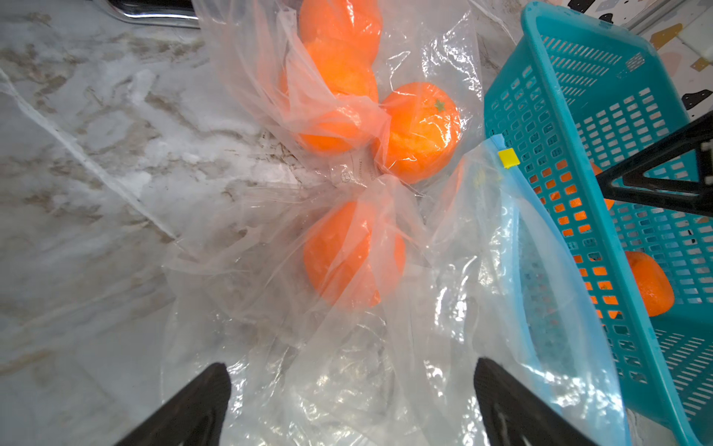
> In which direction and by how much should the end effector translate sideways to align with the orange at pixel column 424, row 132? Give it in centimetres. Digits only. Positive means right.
+5.4
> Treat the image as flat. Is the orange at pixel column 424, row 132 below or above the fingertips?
above
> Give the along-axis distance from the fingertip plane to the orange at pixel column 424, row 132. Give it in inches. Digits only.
5.3
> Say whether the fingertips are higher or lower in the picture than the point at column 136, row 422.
higher
